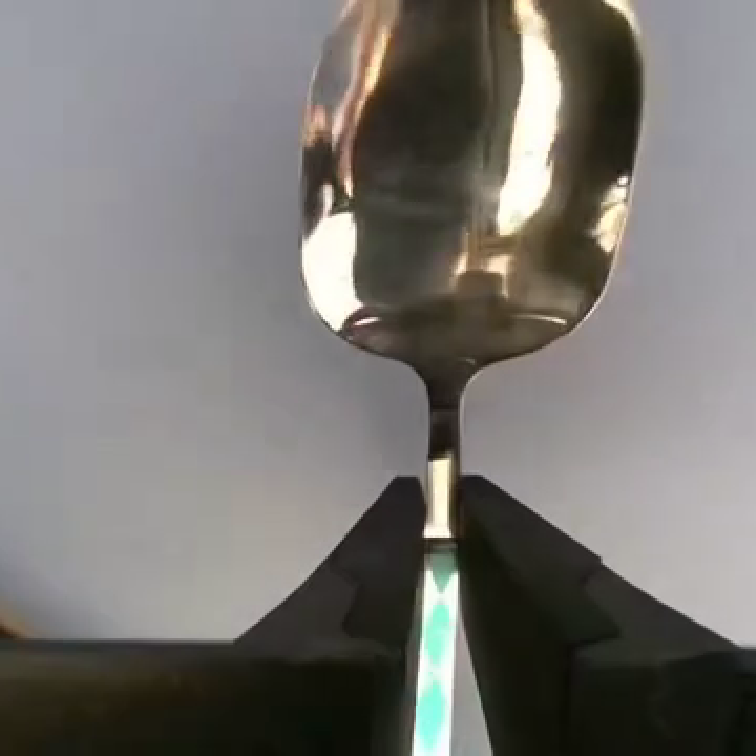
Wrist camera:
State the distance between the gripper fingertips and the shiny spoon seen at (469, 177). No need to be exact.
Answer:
0.05 m
